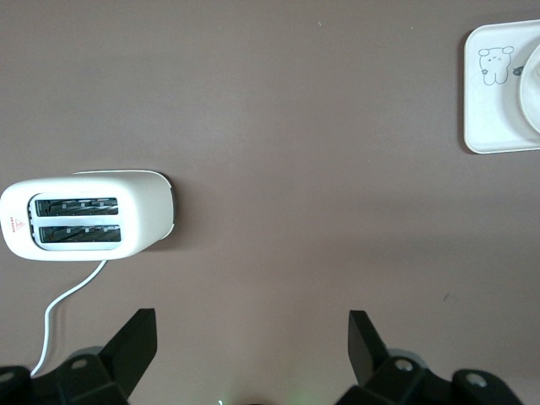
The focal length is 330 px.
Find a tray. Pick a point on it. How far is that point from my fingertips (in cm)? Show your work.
Where the fingertips would meet: at (252, 329), depth ≈ 16.4 cm
Tray: at (490, 127), depth ≈ 58.8 cm
Ahead = object depth − fingertip depth = 58.8 − 16.4 = 42.4 cm
Right of the fingertips ≈ 40.6 cm
Down from the fingertips ≈ -20.4 cm
Distance = √(ahead² + right² + down²) = √(42.4² + 40.6² + (-20.4)²) = 62.1 cm
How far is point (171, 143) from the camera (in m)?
0.62
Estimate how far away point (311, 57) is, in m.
0.59
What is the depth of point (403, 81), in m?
0.59
